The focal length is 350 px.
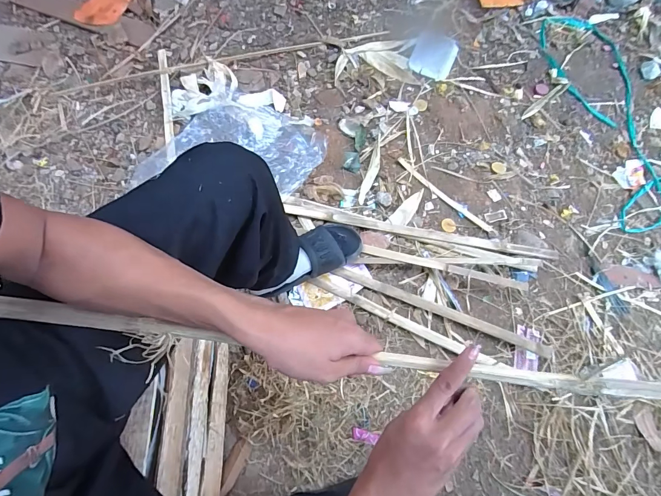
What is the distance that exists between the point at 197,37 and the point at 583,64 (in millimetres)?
1172

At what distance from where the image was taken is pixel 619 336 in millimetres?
804

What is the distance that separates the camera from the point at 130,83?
3.434 ft

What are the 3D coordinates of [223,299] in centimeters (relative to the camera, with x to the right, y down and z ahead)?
(-9.2, 4.5, 30.6)

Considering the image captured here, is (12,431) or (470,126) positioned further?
(470,126)

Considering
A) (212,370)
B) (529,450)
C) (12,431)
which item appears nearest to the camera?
(12,431)

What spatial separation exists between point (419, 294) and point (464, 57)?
73.9 centimetres

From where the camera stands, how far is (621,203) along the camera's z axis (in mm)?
914

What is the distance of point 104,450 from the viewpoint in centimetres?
37.4

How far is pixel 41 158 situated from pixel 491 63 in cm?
129.5

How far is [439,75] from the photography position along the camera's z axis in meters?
1.033

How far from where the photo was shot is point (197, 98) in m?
0.972

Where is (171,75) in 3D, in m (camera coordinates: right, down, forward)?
(-0.459, -0.497, 1.022)

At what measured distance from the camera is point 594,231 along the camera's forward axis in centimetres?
89.7

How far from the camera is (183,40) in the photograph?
1.083m

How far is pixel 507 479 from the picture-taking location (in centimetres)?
71.8

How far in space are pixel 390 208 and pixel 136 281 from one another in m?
0.697

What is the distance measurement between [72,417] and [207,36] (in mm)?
1113

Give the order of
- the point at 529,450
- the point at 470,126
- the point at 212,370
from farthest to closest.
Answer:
the point at 470,126
the point at 529,450
the point at 212,370

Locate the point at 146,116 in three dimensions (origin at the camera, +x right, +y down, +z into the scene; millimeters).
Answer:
(-517, -370, 996)

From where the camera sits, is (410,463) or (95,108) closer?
(410,463)

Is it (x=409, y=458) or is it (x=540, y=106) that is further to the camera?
(x=540, y=106)

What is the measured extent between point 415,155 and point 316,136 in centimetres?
27.7
